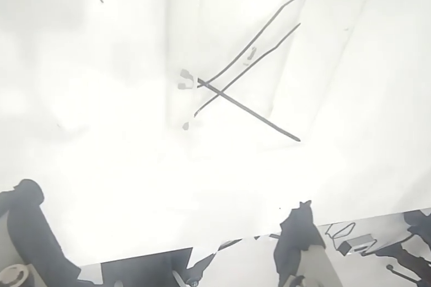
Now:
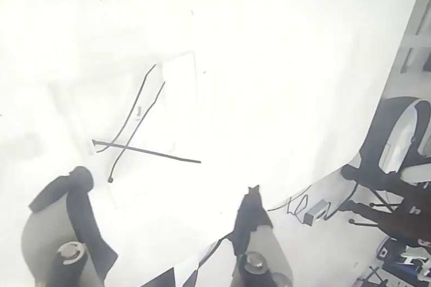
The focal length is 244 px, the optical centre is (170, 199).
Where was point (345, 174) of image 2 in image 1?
[409, 218]
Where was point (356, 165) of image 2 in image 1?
[427, 213]
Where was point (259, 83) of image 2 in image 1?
[405, 69]
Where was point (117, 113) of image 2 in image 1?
[228, 46]
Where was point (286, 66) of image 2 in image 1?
out of view
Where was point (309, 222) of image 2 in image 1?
[343, 251]
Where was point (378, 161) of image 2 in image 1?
out of view
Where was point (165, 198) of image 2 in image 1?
[233, 170]
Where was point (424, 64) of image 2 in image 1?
out of view
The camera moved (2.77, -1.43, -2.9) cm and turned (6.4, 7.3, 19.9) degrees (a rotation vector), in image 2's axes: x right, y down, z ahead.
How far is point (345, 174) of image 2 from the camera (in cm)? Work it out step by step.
Match in image 1: (409, 218)
Lens distortion: small
Without the rotation = (409, 218) rotated by (-6.4, -7.3, -19.9) degrees = (352, 173)
Parallax in x = 352 - 345 = 7 px, too small to triangulate
Depth by eye ~ 219.7 cm
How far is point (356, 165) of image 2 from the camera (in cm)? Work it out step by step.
Match in image 1: (427, 213)
Lens distortion: small
Without the rotation = (427, 213) rotated by (-6.4, -7.3, -19.9) degrees = (363, 163)
Parallax in x = 363 - 356 = 7 px, too small to triangulate
Depth by eye ~ 208.0 cm
